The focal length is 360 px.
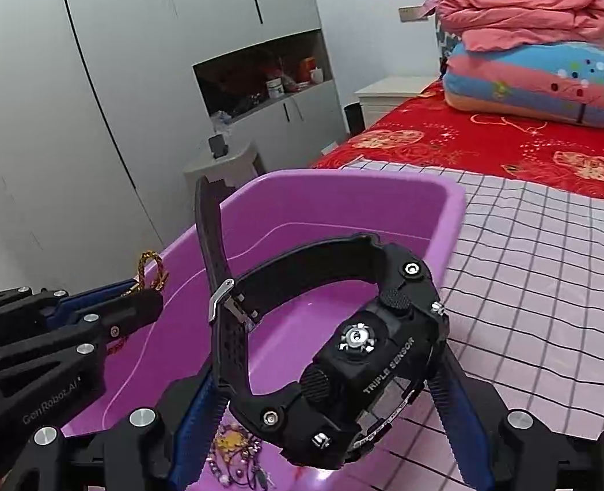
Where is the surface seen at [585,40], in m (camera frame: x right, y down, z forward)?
(0.798, -0.622, 0.646)

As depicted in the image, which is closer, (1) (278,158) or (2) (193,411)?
(2) (193,411)

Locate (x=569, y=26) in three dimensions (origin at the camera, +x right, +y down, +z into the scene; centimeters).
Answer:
(74.2, -65.0, 64.7)

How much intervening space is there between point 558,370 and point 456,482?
17.0 cm

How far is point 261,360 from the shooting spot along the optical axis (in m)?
0.43

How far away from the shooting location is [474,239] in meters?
0.51

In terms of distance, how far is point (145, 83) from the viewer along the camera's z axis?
1.38 meters

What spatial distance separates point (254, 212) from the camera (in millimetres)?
418

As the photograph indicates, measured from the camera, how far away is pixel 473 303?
1.345 ft

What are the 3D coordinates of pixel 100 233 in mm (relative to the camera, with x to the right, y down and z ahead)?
(-906, -63, 1405)

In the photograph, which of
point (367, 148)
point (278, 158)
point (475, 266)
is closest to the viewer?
point (475, 266)

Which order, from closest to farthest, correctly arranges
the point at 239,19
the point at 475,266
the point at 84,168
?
the point at 475,266 → the point at 84,168 → the point at 239,19

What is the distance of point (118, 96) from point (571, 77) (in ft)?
5.50

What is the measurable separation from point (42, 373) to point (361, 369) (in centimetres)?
10.6

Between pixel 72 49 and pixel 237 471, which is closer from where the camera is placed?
pixel 237 471

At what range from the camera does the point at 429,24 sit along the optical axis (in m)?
1.63

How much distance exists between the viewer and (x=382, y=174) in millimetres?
347

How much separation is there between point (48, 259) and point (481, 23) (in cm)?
182.5

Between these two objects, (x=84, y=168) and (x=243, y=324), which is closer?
(x=243, y=324)

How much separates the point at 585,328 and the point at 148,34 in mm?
1793

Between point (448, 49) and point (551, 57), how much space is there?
35.34 inches

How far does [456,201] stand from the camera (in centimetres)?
27.1

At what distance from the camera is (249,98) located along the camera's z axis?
201.7 centimetres
